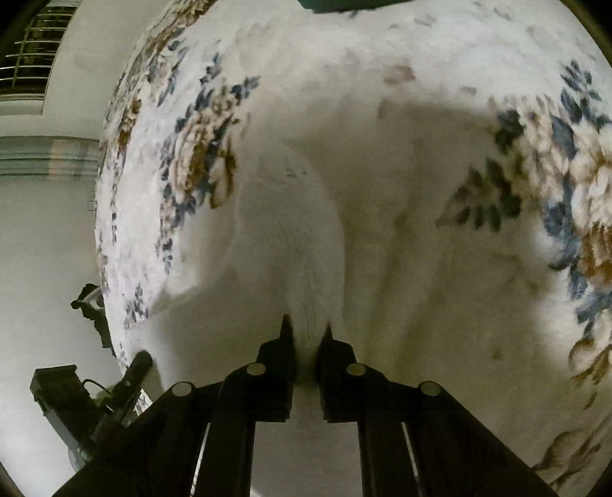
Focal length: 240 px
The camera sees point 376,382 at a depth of 0.067 m.
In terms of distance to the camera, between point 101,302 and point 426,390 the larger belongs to point 101,302.
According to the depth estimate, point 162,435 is 0.040 m from the camera.
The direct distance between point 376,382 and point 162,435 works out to 0.066 m.
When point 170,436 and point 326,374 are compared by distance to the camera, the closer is point 170,436.
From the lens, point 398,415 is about 0.052 m away.
